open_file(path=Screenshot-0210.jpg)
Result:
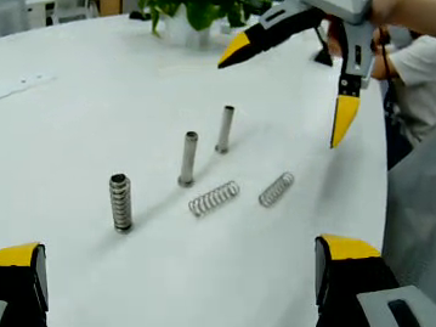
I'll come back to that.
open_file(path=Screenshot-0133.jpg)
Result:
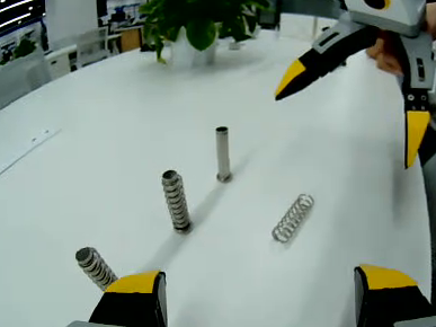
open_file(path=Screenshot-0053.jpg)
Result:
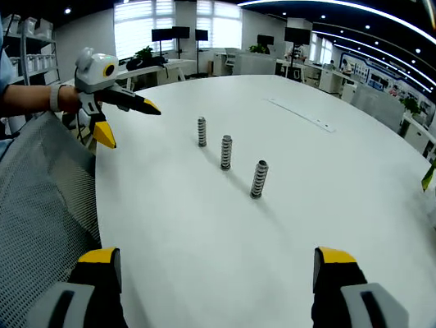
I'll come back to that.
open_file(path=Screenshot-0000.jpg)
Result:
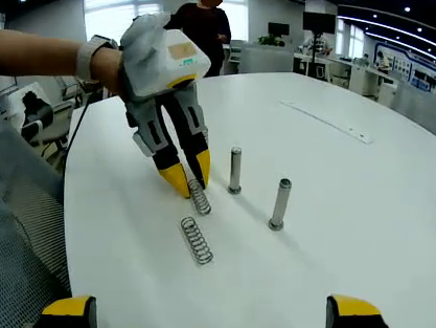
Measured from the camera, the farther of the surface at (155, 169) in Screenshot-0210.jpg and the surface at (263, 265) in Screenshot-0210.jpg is the surface at (155, 169) in Screenshot-0210.jpg.
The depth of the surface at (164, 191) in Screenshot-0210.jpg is 250 mm.
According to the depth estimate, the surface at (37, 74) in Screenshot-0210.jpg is 402 mm from the camera.
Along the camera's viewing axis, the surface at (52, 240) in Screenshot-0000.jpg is 241 mm out.
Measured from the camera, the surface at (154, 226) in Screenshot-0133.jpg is 206 mm away.
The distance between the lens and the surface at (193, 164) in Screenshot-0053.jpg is 297 mm.
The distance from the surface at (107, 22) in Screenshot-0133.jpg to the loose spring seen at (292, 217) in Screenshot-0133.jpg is 6357 mm.
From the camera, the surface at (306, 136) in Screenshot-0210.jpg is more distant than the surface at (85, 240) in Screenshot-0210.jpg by 193 mm.
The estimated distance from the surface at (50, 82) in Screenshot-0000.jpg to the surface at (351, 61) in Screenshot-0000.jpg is 6793 mm.
